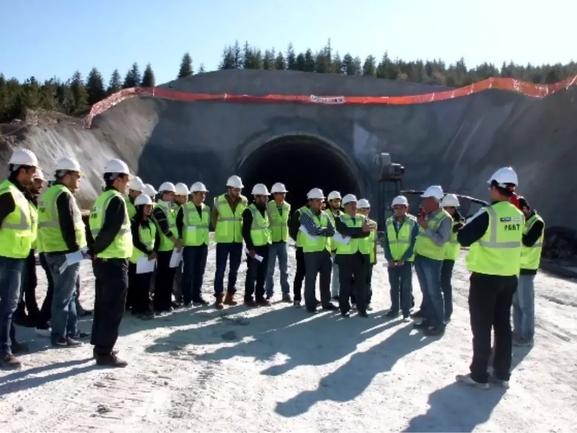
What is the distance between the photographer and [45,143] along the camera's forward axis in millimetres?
20823

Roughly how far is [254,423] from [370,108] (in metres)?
24.2

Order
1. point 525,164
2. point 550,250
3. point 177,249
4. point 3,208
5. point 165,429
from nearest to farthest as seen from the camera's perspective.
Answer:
point 165,429 < point 3,208 < point 177,249 < point 550,250 < point 525,164

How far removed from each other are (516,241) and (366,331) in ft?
8.69

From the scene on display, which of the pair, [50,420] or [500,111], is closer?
[50,420]

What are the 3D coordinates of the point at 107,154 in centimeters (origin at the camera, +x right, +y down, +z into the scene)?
(-756, -260, 2336)

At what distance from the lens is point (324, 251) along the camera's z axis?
27.4ft

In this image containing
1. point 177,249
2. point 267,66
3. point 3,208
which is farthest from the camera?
point 267,66

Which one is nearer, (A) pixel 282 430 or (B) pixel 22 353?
(A) pixel 282 430

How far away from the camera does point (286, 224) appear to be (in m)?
9.16

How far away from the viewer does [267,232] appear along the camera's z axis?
8.88m

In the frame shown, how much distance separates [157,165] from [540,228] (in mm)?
20488

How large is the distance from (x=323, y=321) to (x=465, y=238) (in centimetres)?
313

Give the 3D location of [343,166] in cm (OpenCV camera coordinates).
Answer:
(245, -226, 2516)

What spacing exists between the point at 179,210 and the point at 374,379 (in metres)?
4.34

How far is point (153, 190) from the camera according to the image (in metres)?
9.35

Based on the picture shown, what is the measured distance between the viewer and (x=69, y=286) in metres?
5.87

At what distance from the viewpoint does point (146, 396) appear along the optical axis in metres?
4.62

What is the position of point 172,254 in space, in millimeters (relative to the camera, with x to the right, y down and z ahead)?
(-1685, 553, 8133)

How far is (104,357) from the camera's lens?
210 inches

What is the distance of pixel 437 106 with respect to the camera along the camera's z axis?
89.7ft

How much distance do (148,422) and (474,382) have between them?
2.97 meters

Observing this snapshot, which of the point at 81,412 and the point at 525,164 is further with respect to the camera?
the point at 525,164
